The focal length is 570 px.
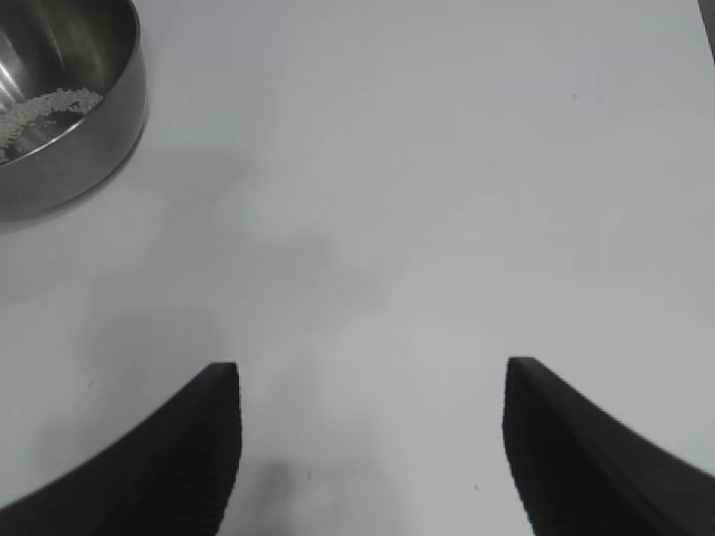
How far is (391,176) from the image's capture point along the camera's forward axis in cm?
36.7

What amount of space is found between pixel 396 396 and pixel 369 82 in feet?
0.75

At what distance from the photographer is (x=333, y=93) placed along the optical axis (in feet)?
1.33

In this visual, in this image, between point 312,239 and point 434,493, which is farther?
point 312,239

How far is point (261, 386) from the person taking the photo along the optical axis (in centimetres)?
29.4

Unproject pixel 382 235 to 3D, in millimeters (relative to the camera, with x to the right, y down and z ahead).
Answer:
(13, -12, 344)

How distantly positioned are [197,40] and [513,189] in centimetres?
25.6

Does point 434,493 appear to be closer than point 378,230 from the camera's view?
Yes

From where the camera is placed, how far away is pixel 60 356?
0.30 metres

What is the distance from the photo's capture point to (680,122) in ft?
1.31

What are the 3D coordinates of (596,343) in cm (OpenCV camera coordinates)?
(12.7, 4.7, 31.2)

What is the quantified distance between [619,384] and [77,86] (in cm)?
38.6

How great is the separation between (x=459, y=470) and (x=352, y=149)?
20.8 cm

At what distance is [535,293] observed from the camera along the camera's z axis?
0.33m

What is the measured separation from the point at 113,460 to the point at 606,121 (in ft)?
1.29

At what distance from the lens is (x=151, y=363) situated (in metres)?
0.30

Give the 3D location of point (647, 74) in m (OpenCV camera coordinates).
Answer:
(0.209, -0.133, 0.424)

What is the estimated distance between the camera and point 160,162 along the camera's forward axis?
1.205ft

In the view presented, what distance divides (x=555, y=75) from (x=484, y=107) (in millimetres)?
65

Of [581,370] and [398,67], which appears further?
[398,67]

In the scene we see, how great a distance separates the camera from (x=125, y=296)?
318mm
